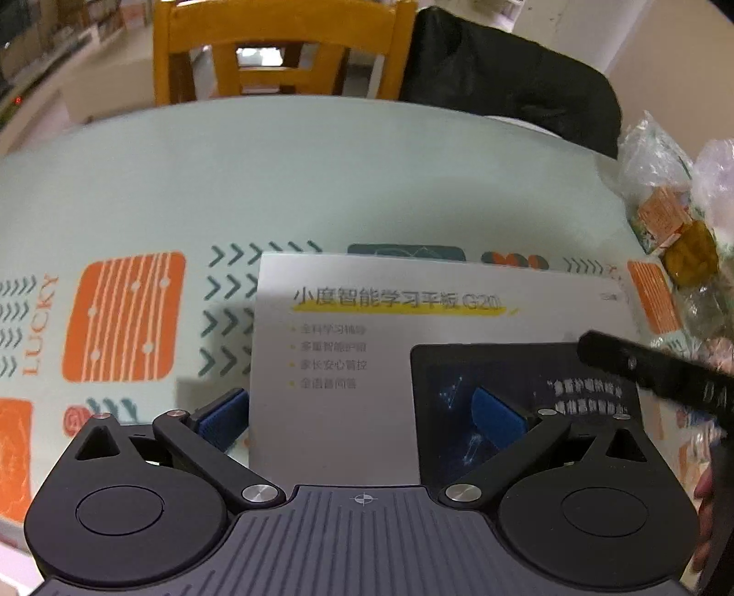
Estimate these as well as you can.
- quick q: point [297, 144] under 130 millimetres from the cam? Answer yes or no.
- no
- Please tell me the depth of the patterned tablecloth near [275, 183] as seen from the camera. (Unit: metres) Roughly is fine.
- 0.28 metres
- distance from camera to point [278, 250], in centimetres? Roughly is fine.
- 25 centimetres
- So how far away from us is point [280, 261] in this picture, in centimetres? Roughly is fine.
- 17 centimetres
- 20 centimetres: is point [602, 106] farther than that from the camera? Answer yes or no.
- yes
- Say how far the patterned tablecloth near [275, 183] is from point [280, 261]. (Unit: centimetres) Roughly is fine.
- 15 centimetres
